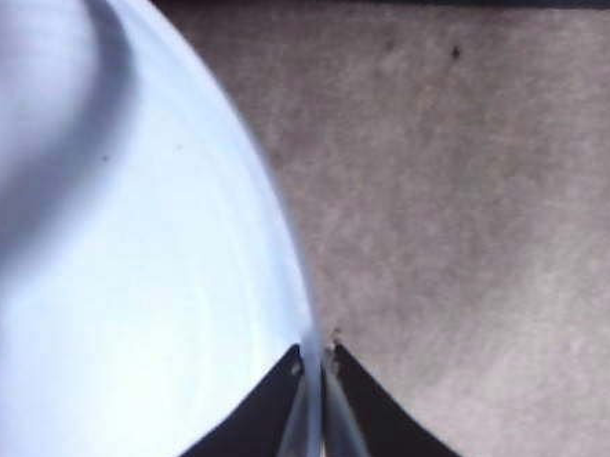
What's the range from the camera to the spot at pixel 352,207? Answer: 237 mm
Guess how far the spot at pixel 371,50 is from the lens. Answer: 230 mm
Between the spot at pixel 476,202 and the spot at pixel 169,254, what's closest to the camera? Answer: the spot at pixel 169,254
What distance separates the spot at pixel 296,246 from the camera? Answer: 136 mm
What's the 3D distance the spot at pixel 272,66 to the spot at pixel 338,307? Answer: 98 mm
